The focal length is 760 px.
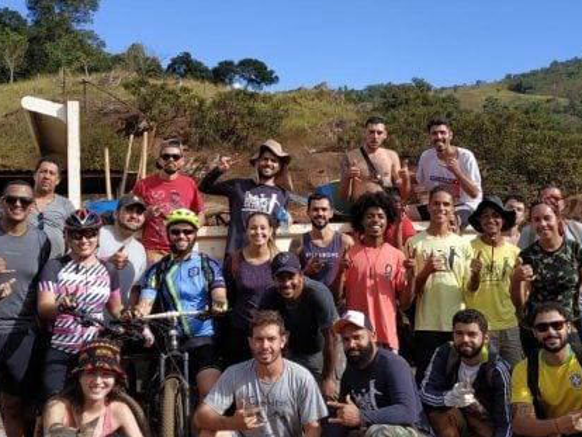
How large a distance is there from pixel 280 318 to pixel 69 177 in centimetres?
254

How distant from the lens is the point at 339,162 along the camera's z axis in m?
14.9

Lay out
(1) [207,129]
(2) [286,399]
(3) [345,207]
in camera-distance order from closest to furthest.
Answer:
(2) [286,399], (3) [345,207], (1) [207,129]

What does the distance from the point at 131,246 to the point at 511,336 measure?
253 cm

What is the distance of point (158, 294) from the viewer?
4.71m

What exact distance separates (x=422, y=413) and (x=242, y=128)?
15.1 metres

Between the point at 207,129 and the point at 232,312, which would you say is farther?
the point at 207,129

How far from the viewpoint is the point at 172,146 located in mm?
5735

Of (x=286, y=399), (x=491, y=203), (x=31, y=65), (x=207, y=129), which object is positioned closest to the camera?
(x=286, y=399)

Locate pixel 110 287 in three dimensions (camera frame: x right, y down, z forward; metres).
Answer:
(-1.09, 0.41, 4.65)

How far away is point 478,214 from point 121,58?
33787 millimetres

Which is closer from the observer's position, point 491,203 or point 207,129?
point 491,203

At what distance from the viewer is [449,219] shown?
16.9ft

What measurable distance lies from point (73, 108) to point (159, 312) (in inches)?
86.6

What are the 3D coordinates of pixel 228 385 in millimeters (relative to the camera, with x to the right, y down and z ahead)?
(-347, 927, 4306)

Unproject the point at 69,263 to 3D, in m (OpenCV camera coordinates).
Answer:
(-1.31, 0.26, 4.55)

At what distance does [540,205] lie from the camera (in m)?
5.02

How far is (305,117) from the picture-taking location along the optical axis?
2238cm

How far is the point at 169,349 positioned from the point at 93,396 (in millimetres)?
783

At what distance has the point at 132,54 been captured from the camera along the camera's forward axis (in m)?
36.0

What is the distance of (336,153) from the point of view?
52.5 ft

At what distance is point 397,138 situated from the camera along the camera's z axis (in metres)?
17.0
